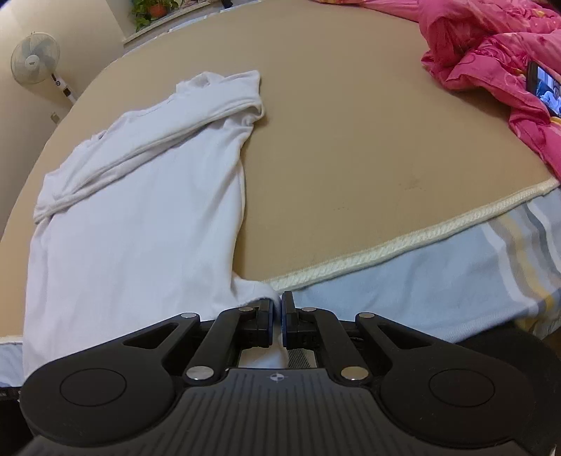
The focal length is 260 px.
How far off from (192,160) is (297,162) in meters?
0.132

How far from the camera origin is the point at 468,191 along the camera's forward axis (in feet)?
0.740

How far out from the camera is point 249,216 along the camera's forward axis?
26.5 centimetres

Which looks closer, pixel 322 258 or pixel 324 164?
pixel 322 258

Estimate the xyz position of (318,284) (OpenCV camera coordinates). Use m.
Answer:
(0.033, 0.041, 0.217)

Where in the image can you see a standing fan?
(33, 59)

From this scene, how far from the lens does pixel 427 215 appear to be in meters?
0.224

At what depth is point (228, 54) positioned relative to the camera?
543 mm

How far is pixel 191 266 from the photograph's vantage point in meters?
0.229

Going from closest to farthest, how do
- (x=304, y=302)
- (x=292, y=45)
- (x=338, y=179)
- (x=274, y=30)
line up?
(x=304, y=302), (x=338, y=179), (x=292, y=45), (x=274, y=30)

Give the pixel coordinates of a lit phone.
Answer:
(543, 87)

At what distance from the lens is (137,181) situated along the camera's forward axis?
12.92 inches

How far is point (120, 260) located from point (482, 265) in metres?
0.375

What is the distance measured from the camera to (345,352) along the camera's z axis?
0.066 meters

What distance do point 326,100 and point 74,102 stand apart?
2214mm

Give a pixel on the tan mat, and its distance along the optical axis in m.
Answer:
[350, 158], 0.278 m

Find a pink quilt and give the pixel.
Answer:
(491, 70)

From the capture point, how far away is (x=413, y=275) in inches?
7.92

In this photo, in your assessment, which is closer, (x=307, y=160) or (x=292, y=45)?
(x=307, y=160)

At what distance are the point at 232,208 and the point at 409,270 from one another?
17.1cm

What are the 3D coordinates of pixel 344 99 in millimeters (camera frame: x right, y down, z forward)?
(96, -199, 339)
